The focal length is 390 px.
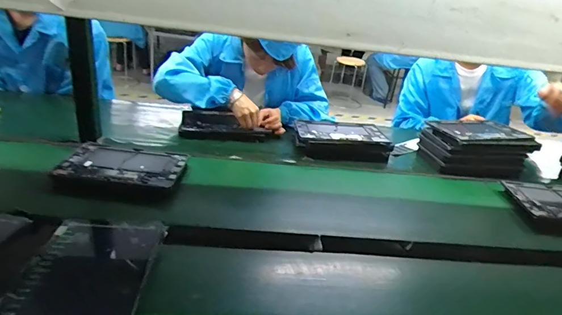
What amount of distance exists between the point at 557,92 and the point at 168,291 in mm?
1080

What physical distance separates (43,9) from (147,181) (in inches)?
24.11

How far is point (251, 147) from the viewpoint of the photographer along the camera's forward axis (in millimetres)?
1090

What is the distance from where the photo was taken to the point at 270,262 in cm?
69.0

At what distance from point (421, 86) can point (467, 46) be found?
1290mm

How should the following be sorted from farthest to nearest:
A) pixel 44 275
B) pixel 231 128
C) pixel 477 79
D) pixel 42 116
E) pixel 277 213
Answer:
pixel 477 79 → pixel 42 116 → pixel 231 128 → pixel 277 213 → pixel 44 275

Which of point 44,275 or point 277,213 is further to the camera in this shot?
point 277,213

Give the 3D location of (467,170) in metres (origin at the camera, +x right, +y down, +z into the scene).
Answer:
(0.501, 0.034, 1.058)

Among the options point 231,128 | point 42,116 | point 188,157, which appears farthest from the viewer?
point 42,116

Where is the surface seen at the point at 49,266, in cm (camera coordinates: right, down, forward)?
(-34.2, 16.1, 58.2)

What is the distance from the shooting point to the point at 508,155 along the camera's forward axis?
1067mm

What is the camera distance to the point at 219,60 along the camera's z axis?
3.845ft

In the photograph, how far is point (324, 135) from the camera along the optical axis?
3.488 feet

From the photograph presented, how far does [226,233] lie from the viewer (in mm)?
735

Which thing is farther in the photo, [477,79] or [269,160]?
[477,79]

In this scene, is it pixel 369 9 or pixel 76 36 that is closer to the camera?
pixel 369 9

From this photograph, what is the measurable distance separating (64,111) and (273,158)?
0.751 m

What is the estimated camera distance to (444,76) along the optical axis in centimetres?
144.4

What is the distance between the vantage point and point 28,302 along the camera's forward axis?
0.514 meters

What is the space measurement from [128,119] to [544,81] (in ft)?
4.591

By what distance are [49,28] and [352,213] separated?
90.8 centimetres

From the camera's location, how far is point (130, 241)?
2.124 ft

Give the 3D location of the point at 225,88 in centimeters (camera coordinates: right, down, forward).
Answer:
(-15.0, -18.8, 106.6)
